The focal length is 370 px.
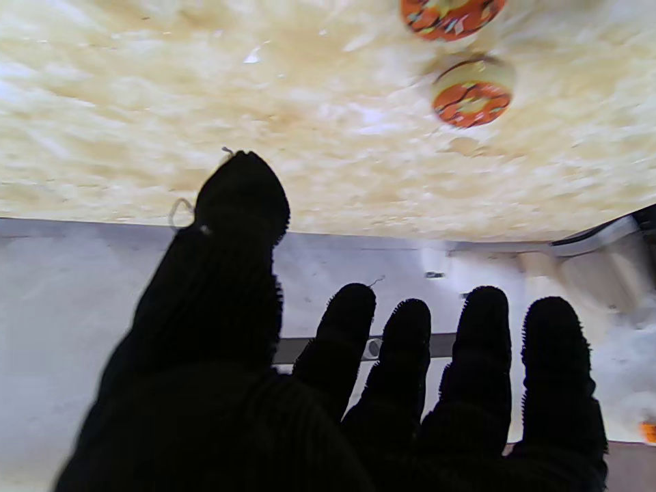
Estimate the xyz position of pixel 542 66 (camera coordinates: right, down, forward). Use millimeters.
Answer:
(127, -106, 214)

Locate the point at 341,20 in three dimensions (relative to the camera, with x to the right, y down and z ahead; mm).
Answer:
(7, -113, 188)

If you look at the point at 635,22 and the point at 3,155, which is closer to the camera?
the point at 635,22

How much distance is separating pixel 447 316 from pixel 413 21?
520mm

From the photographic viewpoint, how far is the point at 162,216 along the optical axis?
0.465 metres

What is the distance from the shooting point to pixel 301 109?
25.8 cm

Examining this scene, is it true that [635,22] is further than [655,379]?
No

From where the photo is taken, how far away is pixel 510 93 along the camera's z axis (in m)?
0.212

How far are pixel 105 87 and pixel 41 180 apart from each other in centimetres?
19.4

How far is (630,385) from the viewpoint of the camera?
0.508 metres

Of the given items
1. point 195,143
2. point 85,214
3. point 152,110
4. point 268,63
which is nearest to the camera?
point 268,63

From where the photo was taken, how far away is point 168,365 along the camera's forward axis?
60mm

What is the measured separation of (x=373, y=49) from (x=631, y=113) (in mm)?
197

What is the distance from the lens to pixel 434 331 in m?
0.602

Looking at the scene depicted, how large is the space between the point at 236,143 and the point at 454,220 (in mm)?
304

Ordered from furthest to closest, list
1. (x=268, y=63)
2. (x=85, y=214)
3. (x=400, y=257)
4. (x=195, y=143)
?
(x=400, y=257) > (x=85, y=214) > (x=195, y=143) > (x=268, y=63)

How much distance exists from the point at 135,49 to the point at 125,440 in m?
0.221

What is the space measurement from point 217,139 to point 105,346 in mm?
347

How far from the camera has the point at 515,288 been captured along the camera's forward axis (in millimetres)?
614

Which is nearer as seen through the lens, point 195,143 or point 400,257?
point 195,143

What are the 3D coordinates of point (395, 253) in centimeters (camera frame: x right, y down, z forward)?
(11.5, 1.2, 62.6)

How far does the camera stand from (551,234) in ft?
1.757

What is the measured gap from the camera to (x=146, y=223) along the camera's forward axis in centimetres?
49.4
